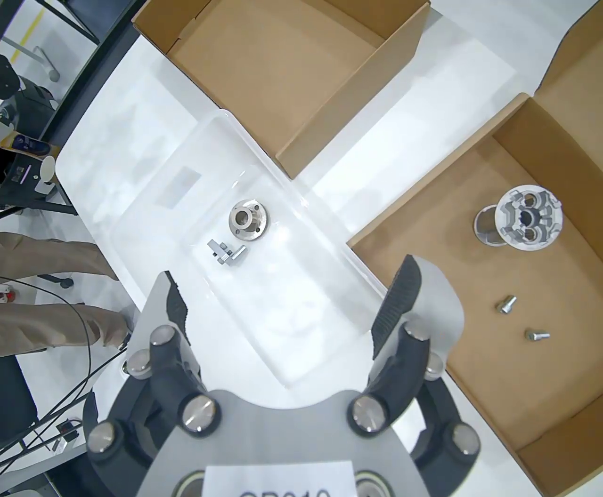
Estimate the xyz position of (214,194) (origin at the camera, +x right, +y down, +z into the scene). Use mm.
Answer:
(-117, -72, 323)

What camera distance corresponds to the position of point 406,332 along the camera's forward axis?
7.5cm

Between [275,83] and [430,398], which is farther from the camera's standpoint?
[275,83]

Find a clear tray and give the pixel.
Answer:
[301,325]

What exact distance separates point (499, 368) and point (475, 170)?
0.714 feet

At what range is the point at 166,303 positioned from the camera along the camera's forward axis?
0.09m

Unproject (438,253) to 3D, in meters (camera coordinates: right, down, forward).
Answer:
(0.160, 0.010, 0.248)

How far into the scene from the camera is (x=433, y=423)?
6.9cm

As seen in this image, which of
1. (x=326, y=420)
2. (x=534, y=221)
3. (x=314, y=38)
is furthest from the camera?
(x=314, y=38)

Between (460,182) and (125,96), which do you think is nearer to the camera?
(460,182)

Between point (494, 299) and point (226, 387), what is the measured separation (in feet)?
1.16

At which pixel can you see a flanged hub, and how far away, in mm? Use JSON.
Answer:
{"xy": [248, 220], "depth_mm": 292}

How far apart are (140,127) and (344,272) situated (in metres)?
0.40

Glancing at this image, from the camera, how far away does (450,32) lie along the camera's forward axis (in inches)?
9.71

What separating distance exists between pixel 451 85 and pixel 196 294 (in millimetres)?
427

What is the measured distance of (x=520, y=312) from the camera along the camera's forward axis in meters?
0.23

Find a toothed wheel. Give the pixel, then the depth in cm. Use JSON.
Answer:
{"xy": [531, 218], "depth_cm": 18.2}

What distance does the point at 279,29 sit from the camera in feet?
1.01

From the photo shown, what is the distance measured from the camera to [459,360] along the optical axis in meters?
0.24

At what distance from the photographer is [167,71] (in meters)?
0.35
